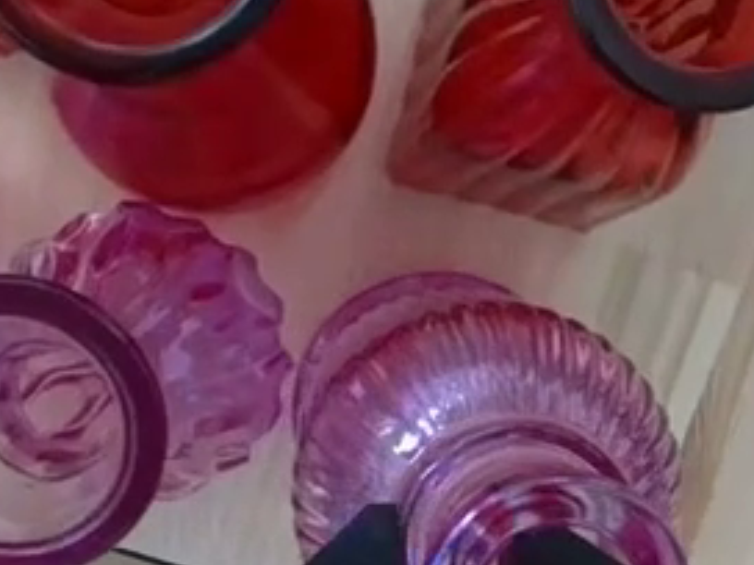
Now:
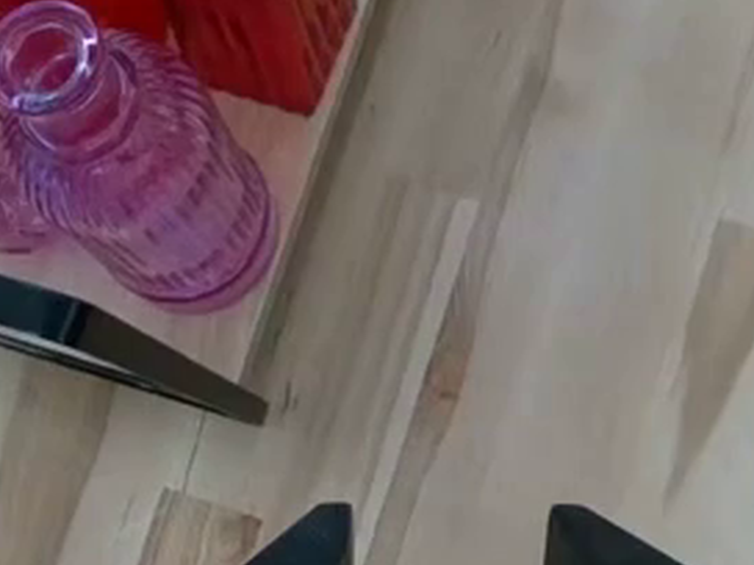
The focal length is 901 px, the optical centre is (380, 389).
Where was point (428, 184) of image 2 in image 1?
[674, 262]
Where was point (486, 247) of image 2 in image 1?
[744, 358]
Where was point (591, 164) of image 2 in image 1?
out of view
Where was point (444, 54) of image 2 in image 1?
hidden
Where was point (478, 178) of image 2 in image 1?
[743, 258]
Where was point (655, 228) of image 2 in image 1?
out of view
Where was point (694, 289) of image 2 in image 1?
out of view
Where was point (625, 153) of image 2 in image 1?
out of view
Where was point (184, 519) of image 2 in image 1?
out of view
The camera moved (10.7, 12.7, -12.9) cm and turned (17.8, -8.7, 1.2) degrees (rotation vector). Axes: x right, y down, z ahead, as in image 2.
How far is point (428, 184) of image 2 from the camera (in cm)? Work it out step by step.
Same point in image 1: (674, 262)
Lens distortion: small
Without the rotation = (674, 262) rotated by (-17.8, 8.7, -1.2) degrees = (837, 538)
Parallax in x = 837 − 428 = 409 px
Pixels from centre = 837 − 380 = 457 px
Depth = (focal length × move right − pixels from centre × move ahead) / parallax = (901 × 10.7 − 457 × (-12.9)) / 409 = (9640.7 − (-5895.3)) / 409 = 15536 / 409 = 38.0 cm
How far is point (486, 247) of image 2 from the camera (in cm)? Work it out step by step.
Same point in image 1: (744, 358)
Lens distortion: small
Without the rotation = (744, 358) rotated by (-17.8, 8.7, -1.2) degrees = (937, 644)
Parallax in x = 937 − 486 = 451 px
Pixels from centre = 937 − 380 = 557 px
Depth = (focal length × move right − pixels from centre × move ahead) / parallax = (901 × 10.7 − 557 × (-12.9)) / 451 = (9640.7 − (-7185.3)) / 451 = 16826 / 451 = 37.3 cm
